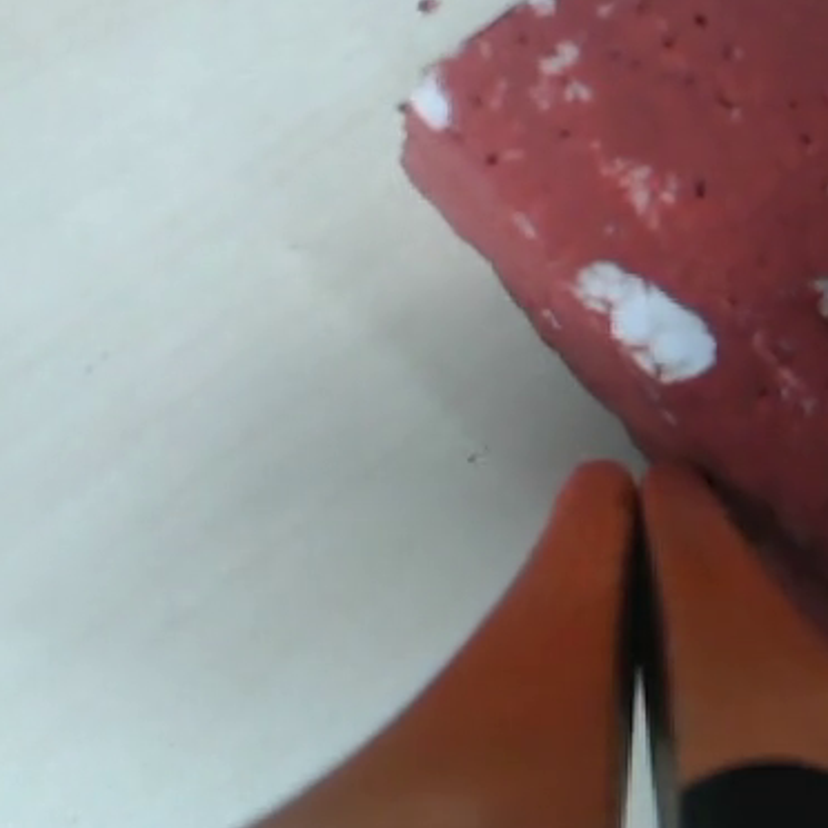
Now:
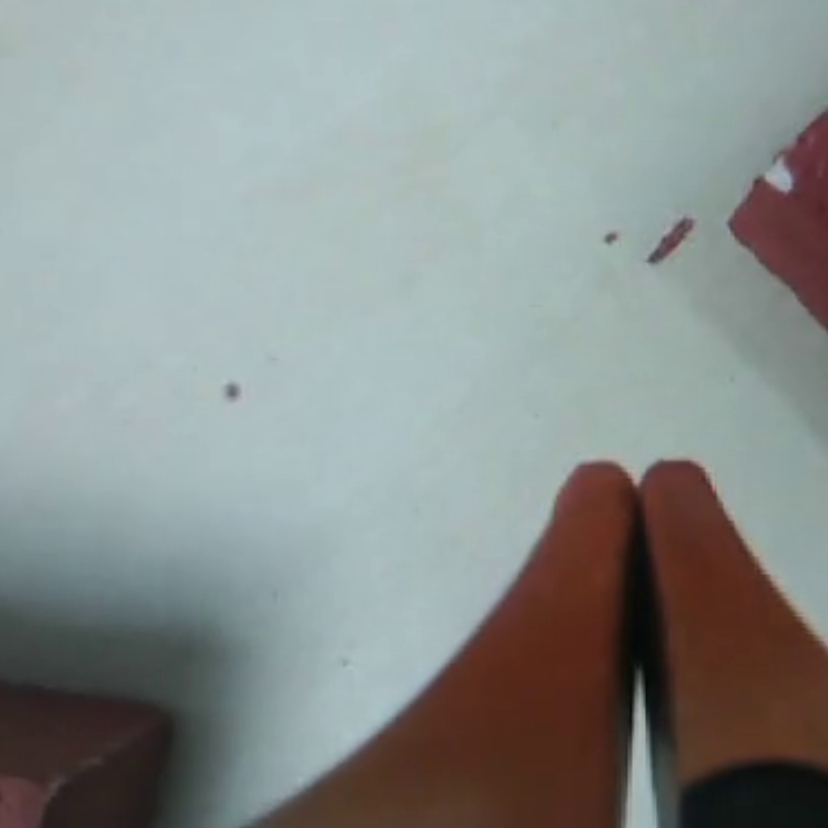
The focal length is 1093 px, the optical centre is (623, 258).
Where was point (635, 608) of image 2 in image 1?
on the gripper
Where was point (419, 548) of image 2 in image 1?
[86, 404]
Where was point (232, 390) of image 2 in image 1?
out of view
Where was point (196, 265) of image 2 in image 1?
out of view
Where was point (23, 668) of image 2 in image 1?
out of view
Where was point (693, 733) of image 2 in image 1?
on the gripper
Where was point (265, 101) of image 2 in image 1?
out of view
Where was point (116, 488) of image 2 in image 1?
out of view
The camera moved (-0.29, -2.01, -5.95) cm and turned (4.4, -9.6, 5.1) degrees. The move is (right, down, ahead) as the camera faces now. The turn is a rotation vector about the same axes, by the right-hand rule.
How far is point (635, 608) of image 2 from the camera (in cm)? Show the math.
Same point in image 1: it moves with the camera, so can't triangulate
Estimated depth ≈ 9.6 cm
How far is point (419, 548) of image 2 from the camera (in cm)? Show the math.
Same point in image 1: (86, 404)
Lens distortion: small
With the camera's turn undone = (86, 404) rotated by (-4.4, 9.6, -5.1) degrees = (309, 516)
Parallax in x = 309 − 419 = -110 px
Pixels from centre = 309 − 623 = -314 px
Depth = (focal length × move right − pixels from centre × move ahead) ÷ parallax = (1093 × (-0.29) − (-314) × (-5.95)) ÷ (-110) = (-316.97 − 1868.3) ÷ (-110) = -2185.27 ÷ (-110) = 19.9 cm
